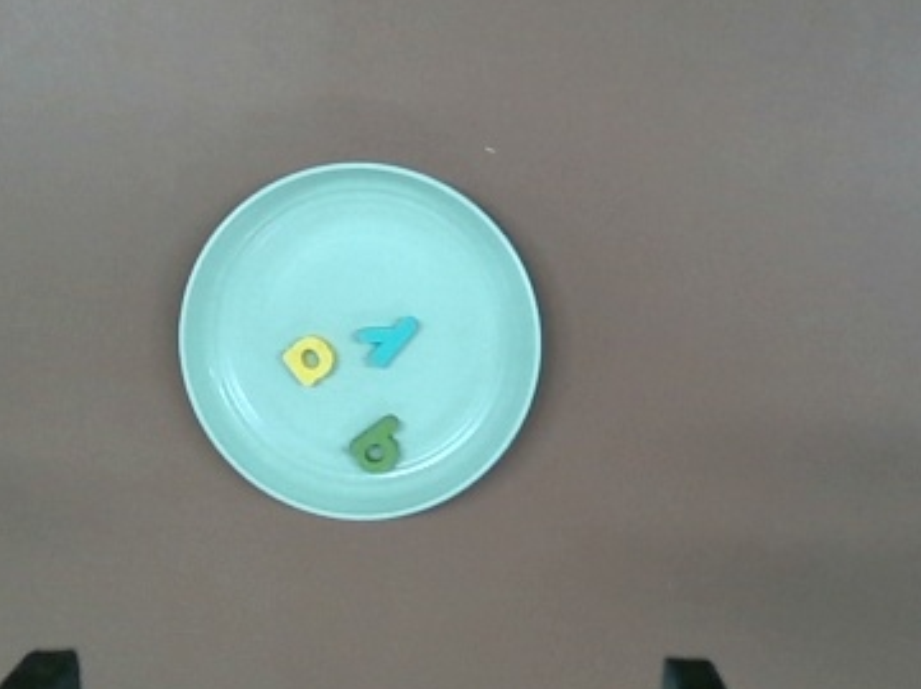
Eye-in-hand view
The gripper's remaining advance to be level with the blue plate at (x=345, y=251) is 39.8cm.
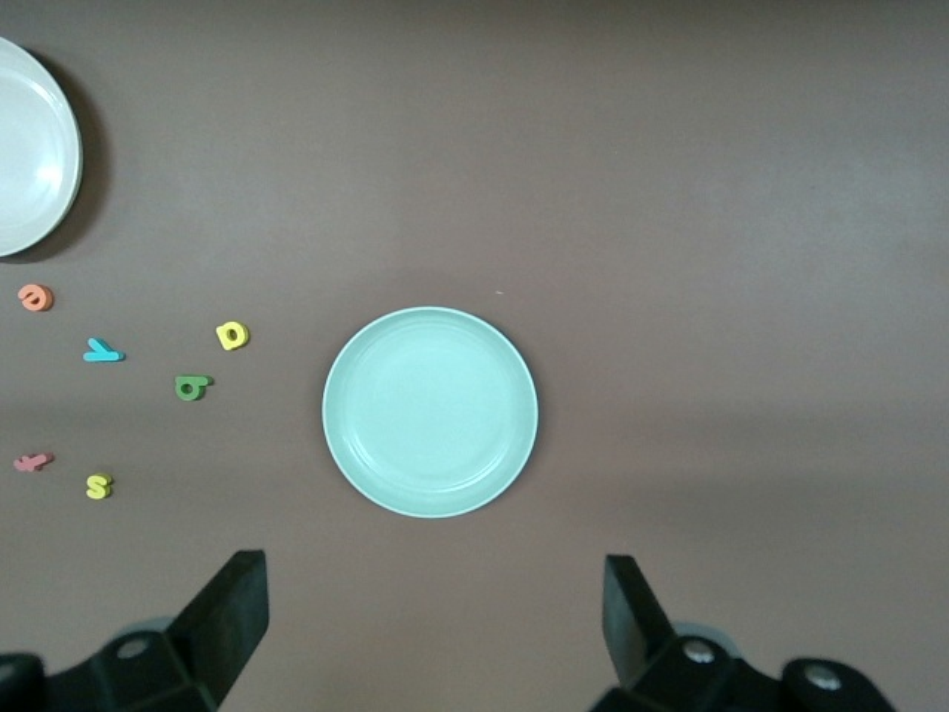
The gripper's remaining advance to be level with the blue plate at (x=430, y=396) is 38.3cm.
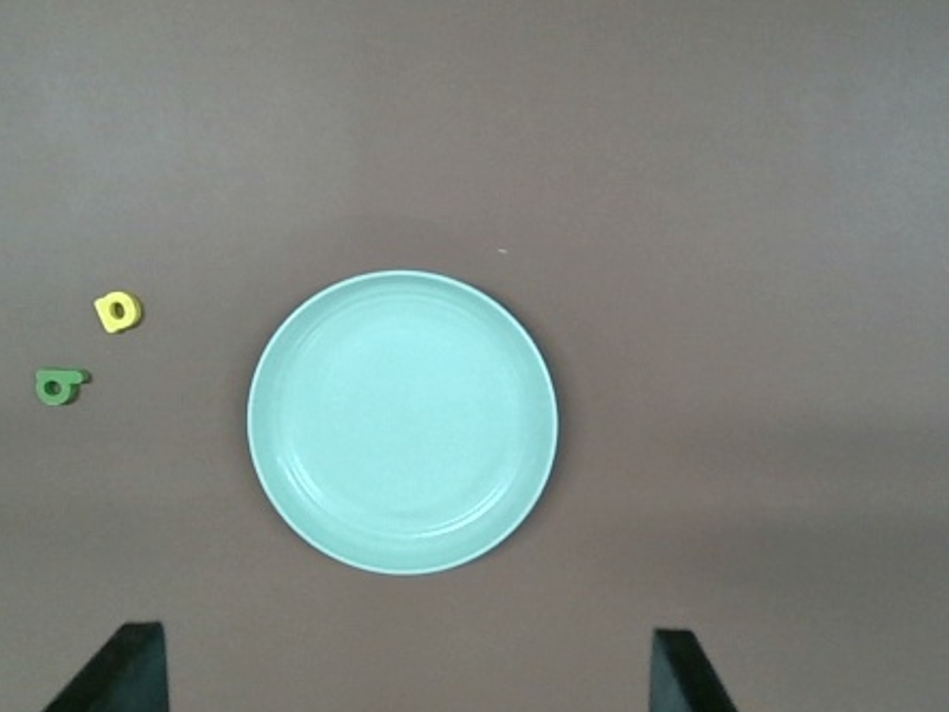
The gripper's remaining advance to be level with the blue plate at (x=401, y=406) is 38.2cm.
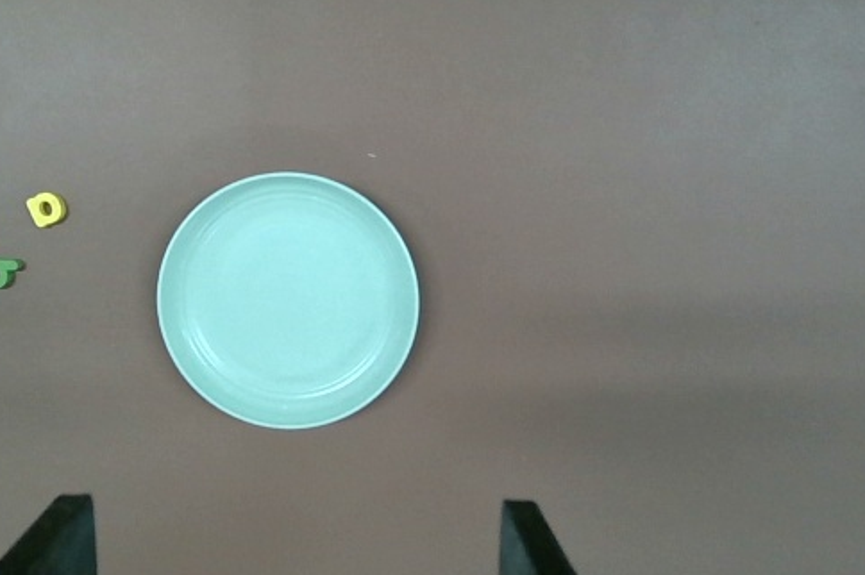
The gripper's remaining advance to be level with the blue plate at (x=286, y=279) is 38.0cm.
